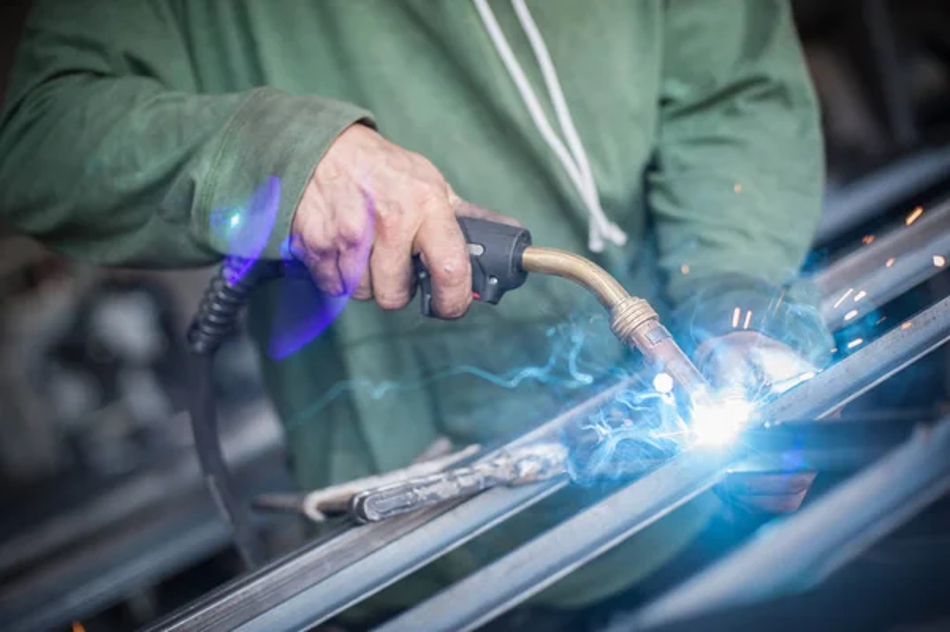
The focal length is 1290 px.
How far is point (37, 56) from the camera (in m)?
0.897
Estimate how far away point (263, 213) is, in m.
0.788
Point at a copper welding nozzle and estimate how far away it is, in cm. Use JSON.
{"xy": [623, 316], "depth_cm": 75.0}
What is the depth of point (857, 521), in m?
1.127
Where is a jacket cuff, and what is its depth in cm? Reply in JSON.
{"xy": [263, 170], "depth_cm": 77.6}
